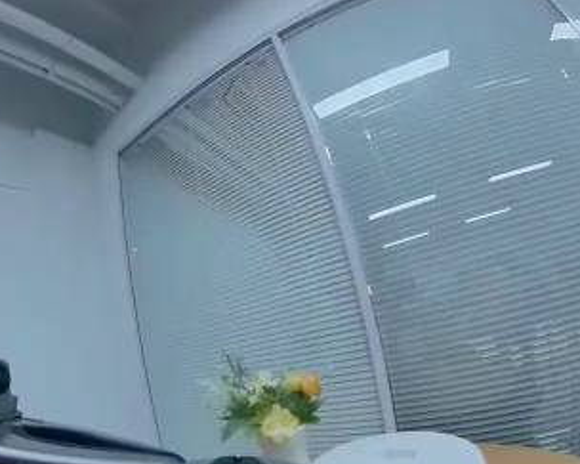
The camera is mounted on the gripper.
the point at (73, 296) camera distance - 114.2 cm
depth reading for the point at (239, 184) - 114.2 cm
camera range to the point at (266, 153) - 112.1 cm
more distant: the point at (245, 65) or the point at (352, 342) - the point at (245, 65)
